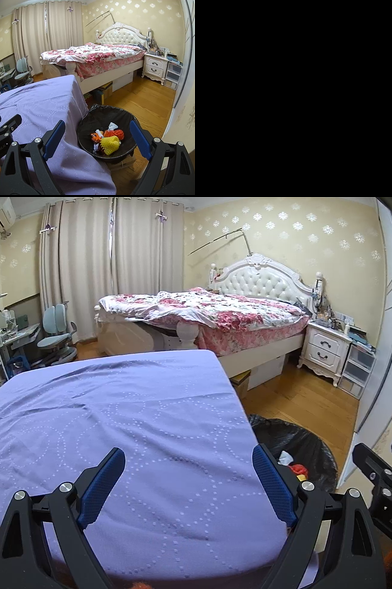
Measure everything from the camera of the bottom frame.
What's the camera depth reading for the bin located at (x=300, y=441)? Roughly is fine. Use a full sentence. Seen from the camera, the bin located at (x=300, y=441) lies at a depth of 0.4 m.
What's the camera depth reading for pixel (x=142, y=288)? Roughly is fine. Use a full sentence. Seen from the camera, pixel (x=142, y=288) lies at a depth of 2.7 m.
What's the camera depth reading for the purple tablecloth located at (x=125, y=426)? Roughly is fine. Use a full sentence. Seen from the camera, the purple tablecloth located at (x=125, y=426) lies at a depth of 0.3 m.
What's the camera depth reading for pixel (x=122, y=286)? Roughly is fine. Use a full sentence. Seen from the camera, pixel (x=122, y=286) lies at a depth of 2.4 m.
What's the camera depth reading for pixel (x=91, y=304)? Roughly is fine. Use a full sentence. Seen from the camera, pixel (x=91, y=304) lies at a depth of 2.3 m.
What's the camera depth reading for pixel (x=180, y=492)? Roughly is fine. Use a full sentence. Seen from the camera, pixel (x=180, y=492) lies at a depth of 0.2 m.
